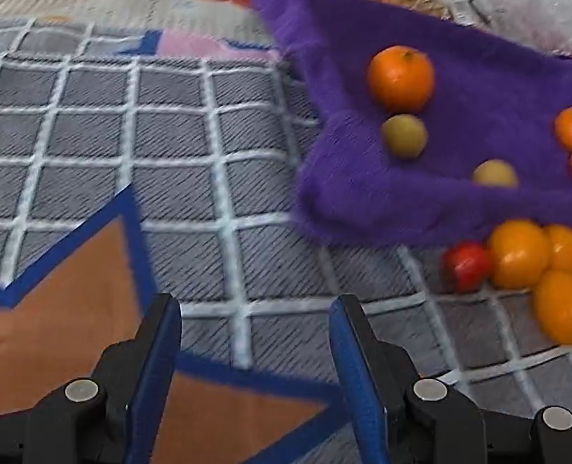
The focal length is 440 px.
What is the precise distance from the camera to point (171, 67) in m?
0.240

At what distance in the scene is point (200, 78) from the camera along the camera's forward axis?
0.788 ft

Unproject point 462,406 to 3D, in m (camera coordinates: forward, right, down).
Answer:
(0.074, 0.033, 0.033)

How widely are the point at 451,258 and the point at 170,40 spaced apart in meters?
0.212

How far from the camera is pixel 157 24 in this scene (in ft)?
0.906

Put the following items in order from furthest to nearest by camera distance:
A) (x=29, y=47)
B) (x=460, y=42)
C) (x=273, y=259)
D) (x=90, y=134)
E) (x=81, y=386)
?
(x=460, y=42)
(x=29, y=47)
(x=90, y=134)
(x=273, y=259)
(x=81, y=386)

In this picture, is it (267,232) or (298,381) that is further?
(267,232)

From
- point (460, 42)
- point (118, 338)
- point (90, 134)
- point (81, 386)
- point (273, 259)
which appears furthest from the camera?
point (460, 42)

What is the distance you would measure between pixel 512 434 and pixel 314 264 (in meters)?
0.116

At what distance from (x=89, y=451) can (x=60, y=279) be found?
3.74 inches

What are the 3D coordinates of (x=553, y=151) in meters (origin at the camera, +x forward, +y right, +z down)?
(0.299, 0.211, -0.058)

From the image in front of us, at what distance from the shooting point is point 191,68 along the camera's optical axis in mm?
245

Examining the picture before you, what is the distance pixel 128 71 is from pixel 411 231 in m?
0.175

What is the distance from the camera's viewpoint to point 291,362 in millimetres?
149

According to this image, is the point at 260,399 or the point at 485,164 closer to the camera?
the point at 260,399

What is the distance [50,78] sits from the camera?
0.212 m

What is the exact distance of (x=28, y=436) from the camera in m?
0.061

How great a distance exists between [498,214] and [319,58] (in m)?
0.119

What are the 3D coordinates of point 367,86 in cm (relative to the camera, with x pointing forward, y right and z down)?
(27.0, 5.3, -9.2)

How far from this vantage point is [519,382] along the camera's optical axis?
16.8 centimetres

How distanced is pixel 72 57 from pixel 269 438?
226 millimetres

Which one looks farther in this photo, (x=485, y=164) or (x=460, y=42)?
(x=460, y=42)

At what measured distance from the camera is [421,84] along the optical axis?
0.247 meters
